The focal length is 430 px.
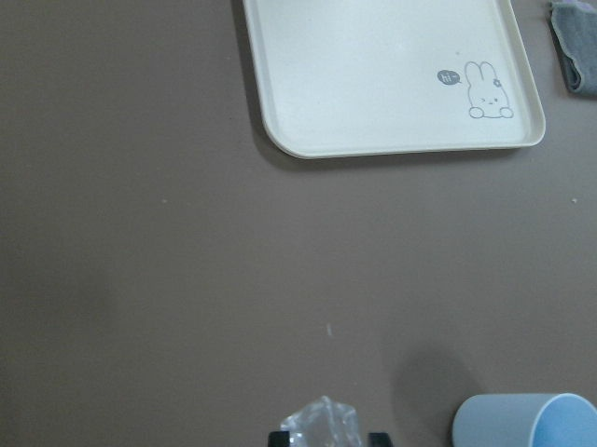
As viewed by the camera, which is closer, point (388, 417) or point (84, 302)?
point (84, 302)

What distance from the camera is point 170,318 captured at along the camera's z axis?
281mm

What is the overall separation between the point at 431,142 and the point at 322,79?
4.58 inches

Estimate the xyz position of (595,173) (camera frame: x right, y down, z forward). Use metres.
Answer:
(0.336, -0.059, 0.488)

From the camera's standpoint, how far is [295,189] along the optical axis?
33.7 centimetres

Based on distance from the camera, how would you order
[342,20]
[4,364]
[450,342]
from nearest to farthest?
[4,364], [450,342], [342,20]

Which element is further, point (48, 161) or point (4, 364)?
point (48, 161)

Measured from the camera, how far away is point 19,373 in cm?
24.4

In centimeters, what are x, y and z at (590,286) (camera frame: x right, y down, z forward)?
(29.8, 6.3, 44.2)

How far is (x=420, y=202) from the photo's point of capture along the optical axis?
0.382 m

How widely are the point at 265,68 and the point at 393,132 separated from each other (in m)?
0.124

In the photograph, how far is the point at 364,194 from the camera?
36.1 cm

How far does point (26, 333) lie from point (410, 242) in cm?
28.3

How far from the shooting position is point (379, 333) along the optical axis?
0.337 metres

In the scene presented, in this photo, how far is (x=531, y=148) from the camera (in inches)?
17.93

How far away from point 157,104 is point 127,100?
20 mm

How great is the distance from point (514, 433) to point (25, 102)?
0.386 metres

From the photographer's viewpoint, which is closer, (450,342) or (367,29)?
(450,342)

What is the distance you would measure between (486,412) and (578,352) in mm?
168

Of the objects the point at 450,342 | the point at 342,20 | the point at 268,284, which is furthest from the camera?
the point at 342,20

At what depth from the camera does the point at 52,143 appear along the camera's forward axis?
10.94 inches

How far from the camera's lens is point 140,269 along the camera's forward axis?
281mm

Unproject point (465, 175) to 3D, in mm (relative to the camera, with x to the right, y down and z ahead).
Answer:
(157, -47, 410)
